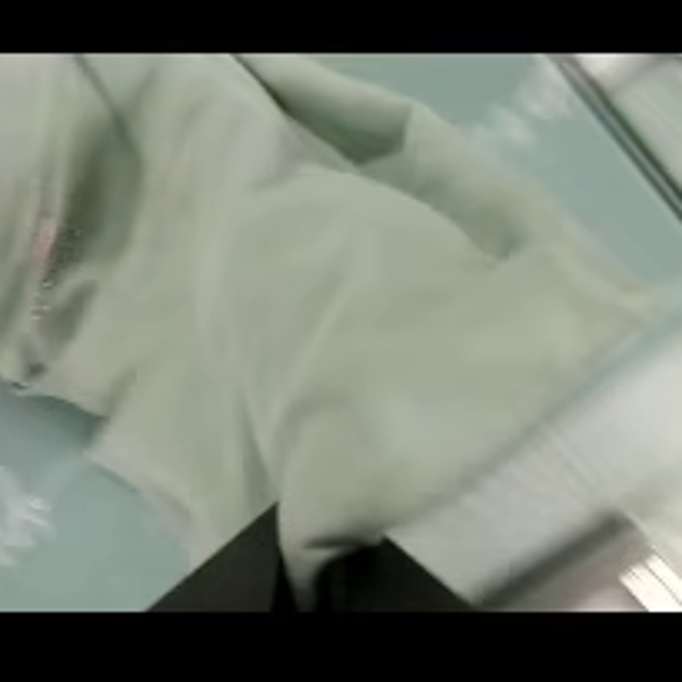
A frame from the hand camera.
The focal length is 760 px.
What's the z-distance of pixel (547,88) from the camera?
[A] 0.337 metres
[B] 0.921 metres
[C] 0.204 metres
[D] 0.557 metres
A
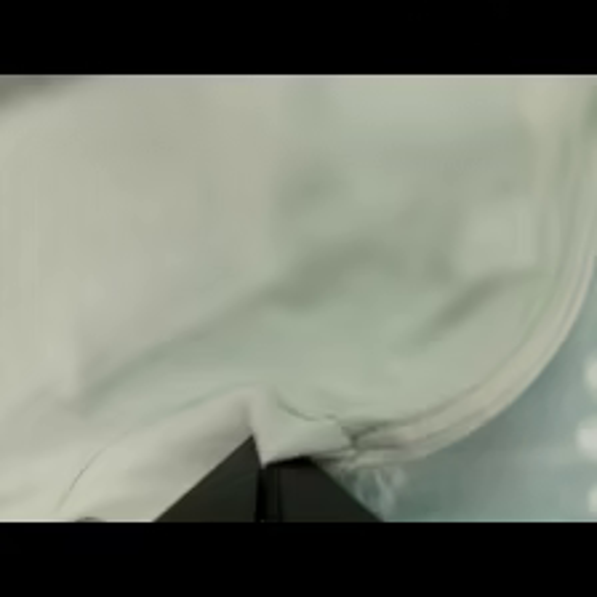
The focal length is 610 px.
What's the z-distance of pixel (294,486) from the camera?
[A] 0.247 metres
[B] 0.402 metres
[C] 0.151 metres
C
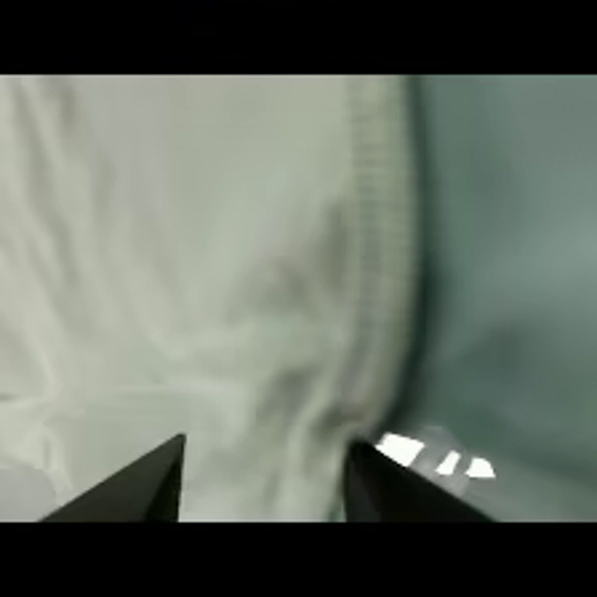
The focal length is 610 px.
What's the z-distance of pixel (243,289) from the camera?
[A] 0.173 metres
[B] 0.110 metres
A
